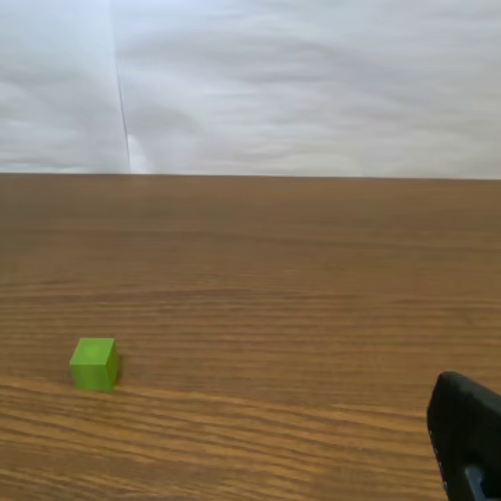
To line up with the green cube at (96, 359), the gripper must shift left.
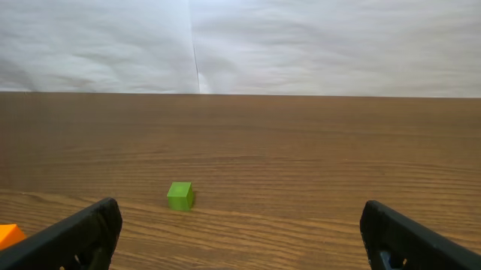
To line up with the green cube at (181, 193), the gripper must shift left.
